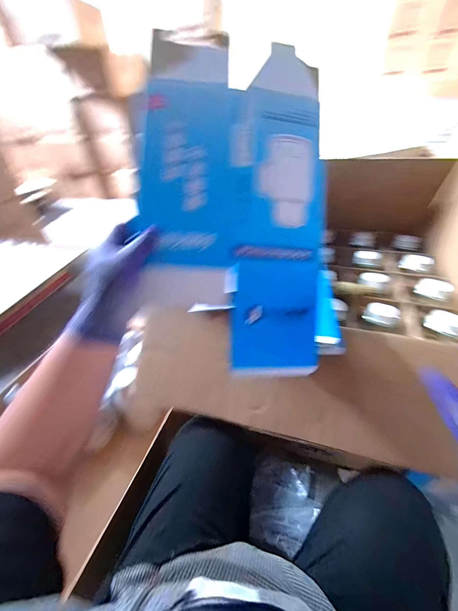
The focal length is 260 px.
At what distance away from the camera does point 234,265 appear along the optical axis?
1.190 feet

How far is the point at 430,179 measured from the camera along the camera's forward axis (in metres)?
0.652

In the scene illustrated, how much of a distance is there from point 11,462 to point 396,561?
0.541 meters

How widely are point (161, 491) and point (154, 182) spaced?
0.529 metres

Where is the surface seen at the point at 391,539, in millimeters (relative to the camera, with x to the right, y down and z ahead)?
(256, 368, 407)

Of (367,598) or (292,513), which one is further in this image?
(292,513)

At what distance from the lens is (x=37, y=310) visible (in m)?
1.328

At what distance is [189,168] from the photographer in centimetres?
35.5

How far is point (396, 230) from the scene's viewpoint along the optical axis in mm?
724

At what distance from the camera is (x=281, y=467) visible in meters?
0.826

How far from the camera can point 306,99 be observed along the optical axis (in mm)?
375

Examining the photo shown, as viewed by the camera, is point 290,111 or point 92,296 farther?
point 290,111

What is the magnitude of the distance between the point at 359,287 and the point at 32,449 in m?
0.589

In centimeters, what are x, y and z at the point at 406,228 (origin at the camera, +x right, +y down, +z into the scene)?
(48.9, -21.2, 71.1)

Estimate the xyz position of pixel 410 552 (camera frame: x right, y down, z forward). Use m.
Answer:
(0.274, 0.371, 0.389)

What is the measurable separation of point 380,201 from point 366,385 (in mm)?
519

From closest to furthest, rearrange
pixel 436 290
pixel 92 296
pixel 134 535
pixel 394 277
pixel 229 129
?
pixel 92 296 → pixel 229 129 → pixel 134 535 → pixel 436 290 → pixel 394 277

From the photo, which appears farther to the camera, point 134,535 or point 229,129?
point 134,535

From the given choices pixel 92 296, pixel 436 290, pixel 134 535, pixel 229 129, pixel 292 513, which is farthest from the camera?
pixel 292 513

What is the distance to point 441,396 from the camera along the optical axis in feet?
0.711

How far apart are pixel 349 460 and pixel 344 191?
0.791 metres

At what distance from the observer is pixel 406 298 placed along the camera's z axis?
0.584m

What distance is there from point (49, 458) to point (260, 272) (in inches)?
13.43
